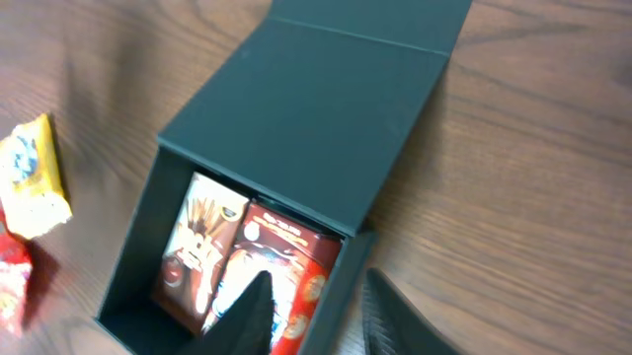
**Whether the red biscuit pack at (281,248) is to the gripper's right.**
no

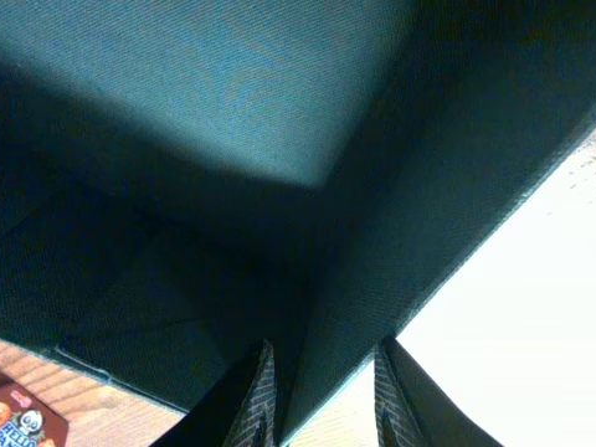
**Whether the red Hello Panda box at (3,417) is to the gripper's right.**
no

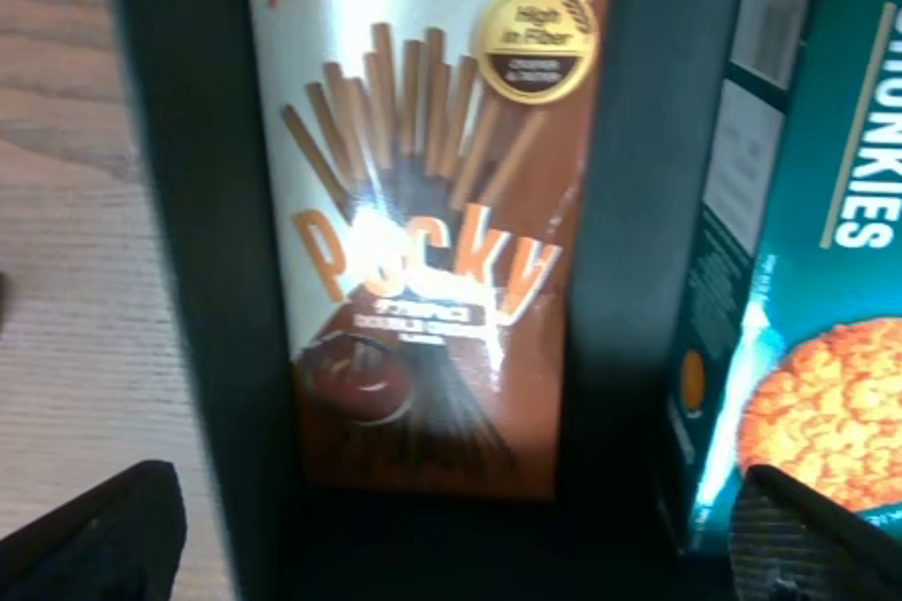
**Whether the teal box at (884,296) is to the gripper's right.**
yes

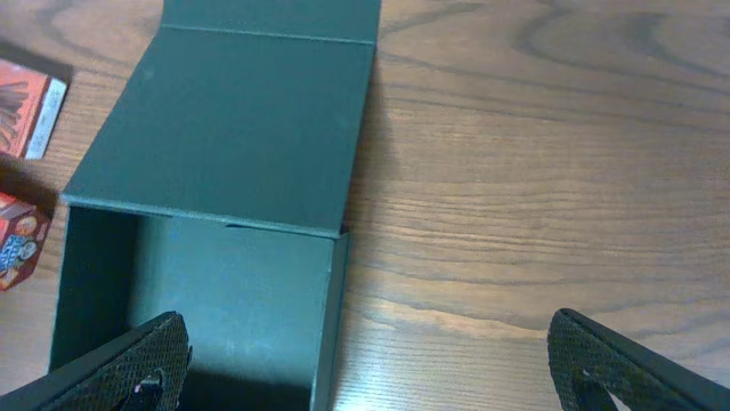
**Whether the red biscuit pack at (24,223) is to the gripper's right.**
no

